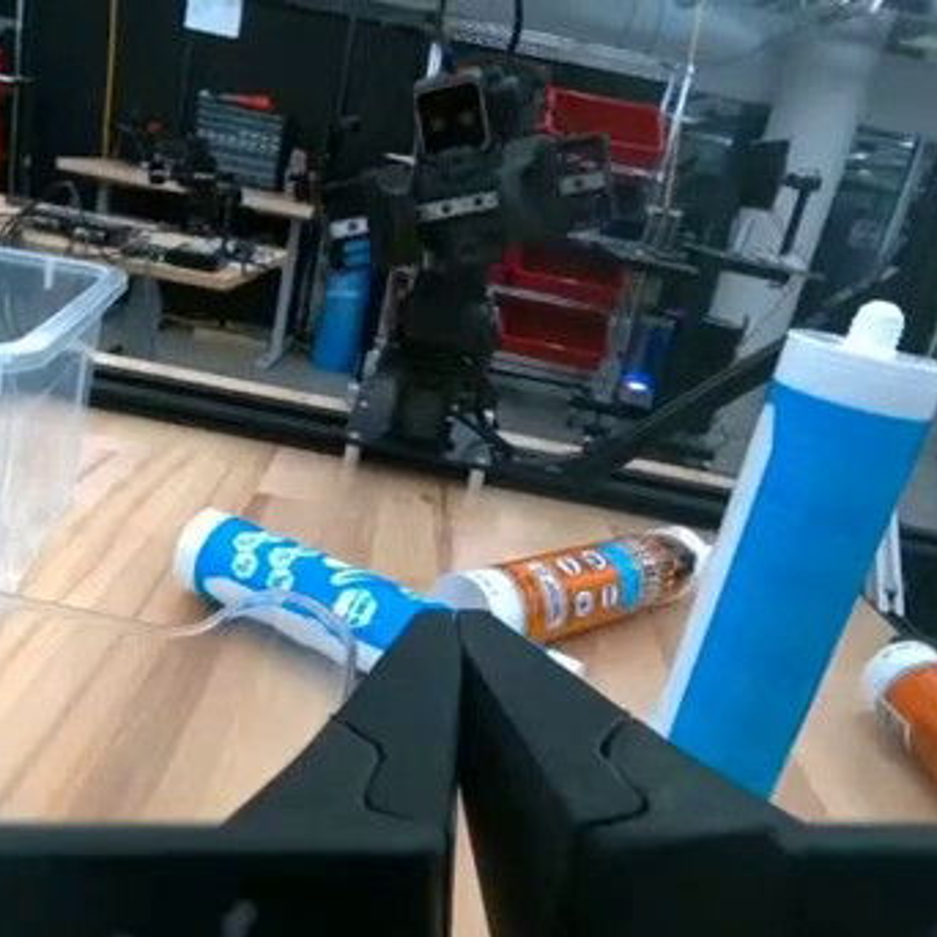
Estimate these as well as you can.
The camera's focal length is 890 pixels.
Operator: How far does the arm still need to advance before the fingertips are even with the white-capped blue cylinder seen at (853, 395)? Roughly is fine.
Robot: The approach-axis offset between the TCP and the white-capped blue cylinder seen at (853, 395) is 16 centimeters.
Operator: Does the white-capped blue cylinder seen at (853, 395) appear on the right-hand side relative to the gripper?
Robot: Yes.
